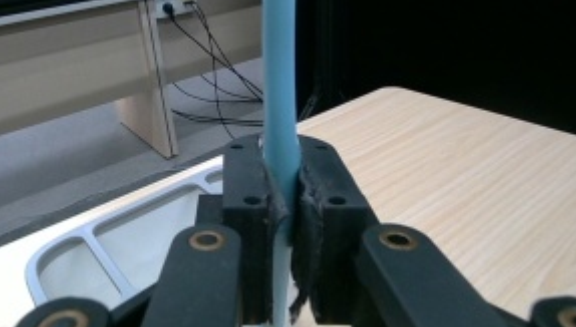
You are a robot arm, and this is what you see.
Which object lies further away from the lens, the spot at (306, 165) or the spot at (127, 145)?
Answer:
The spot at (127, 145)
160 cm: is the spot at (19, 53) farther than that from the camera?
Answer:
No
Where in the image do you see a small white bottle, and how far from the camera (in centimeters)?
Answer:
I don't see a small white bottle.
